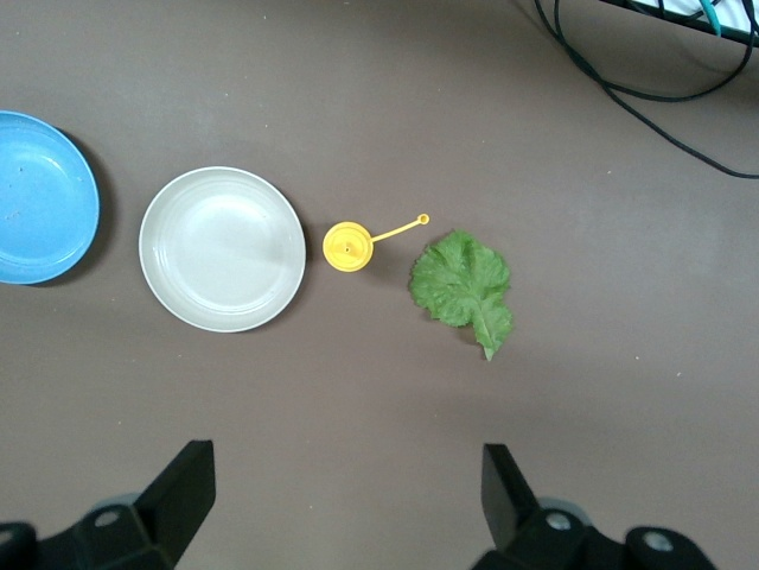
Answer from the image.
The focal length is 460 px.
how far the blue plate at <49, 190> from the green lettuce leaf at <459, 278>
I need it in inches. 20.1 inches
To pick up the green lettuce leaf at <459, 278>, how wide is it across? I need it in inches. 5.7 inches
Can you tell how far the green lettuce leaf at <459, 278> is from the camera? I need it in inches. 22.8 inches
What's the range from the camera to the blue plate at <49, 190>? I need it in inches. 21.5 inches
